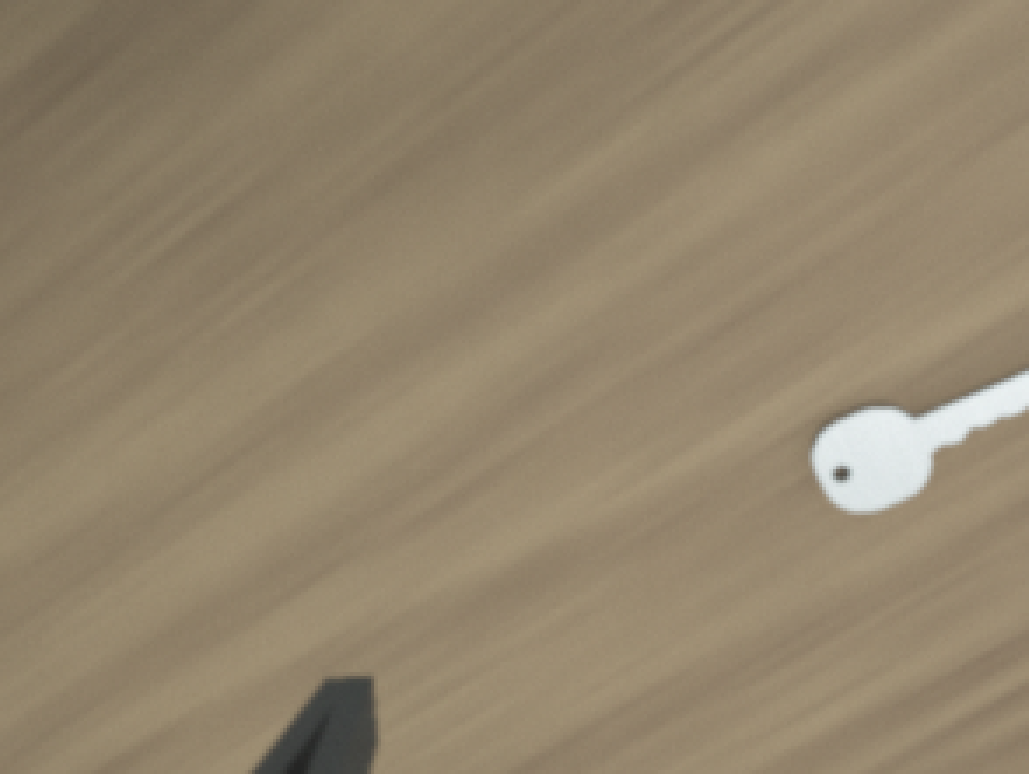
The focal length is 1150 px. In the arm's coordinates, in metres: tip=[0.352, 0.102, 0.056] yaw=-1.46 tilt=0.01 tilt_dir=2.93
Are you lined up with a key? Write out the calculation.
Key: pixel (904, 439)
Where the gripper would land: (714, 225)
Error right in the image: about 0.038 m
Error up in the image: about -0.040 m
Image right, in the arm's axes = (cos(yaw), sin(yaw)) = (cos(-1.46), sin(-1.46)) = (0.111, -0.994)
Image up, in the arm's axes = (-sin(yaw), cos(yaw)) = (0.994, 0.111)
Move = error right * image right + error up * image up = 0.038 * (0.111, -0.994) + (-0.040) * (0.994, 0.111) = (-0.036, -0.042) m
New position = tip + move = (0.352, 0.102) + (-0.036, -0.042) = (0.316, 0.060) m
Distance to move = sqrt((-0.036)^2 + (-0.042)^2) = 0.055 m
Lined up (within 0.02 m)? 0.055 >= 0.02, so no
